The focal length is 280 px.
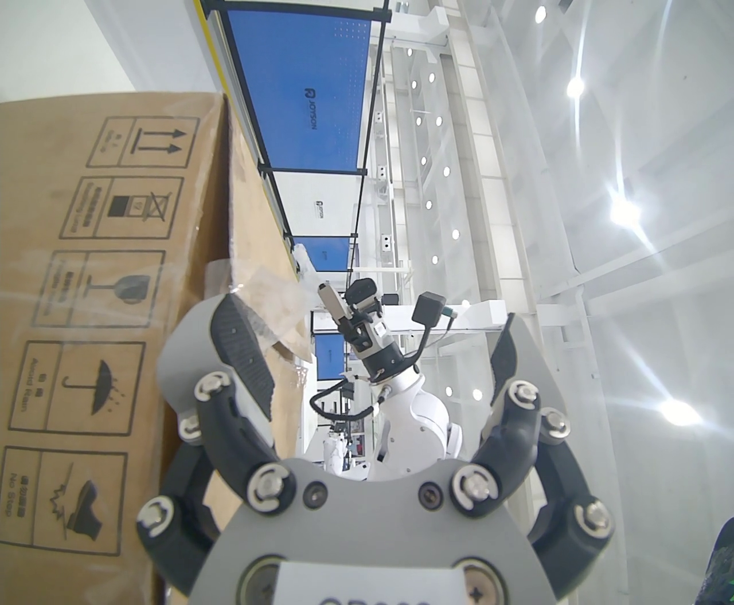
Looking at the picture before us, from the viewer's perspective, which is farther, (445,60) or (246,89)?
(445,60)

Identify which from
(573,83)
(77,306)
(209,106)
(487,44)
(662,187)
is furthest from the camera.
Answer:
(487,44)

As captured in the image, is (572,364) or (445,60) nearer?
(572,364)

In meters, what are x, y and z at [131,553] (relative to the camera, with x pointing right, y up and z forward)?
(-0.077, -0.080, 0.078)

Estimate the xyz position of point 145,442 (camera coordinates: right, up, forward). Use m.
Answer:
(-0.078, -0.047, 0.088)

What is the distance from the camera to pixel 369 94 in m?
2.441

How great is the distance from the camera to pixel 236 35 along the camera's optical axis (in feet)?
5.647

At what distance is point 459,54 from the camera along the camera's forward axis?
215.51 inches

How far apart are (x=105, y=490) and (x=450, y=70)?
814.5 centimetres

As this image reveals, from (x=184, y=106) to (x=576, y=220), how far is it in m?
5.093

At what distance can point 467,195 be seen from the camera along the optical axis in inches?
222.97

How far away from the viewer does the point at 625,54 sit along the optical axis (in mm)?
3021

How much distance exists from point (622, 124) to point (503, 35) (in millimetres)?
3360

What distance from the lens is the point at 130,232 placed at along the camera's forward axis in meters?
0.110

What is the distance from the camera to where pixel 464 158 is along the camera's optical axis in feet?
18.756

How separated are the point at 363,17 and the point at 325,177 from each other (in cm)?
151.7

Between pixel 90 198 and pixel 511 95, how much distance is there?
665.9cm

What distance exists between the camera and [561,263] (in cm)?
426.7

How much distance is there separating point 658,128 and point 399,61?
665.5cm

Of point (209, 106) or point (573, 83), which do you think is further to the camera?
point (573, 83)

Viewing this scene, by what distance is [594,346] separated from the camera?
380.0 centimetres

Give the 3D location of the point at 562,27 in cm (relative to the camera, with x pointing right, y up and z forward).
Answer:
(288.2, 424.4, 375.8)

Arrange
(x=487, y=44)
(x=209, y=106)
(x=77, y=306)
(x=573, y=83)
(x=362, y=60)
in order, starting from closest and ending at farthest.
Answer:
1. (x=77, y=306)
2. (x=209, y=106)
3. (x=362, y=60)
4. (x=573, y=83)
5. (x=487, y=44)
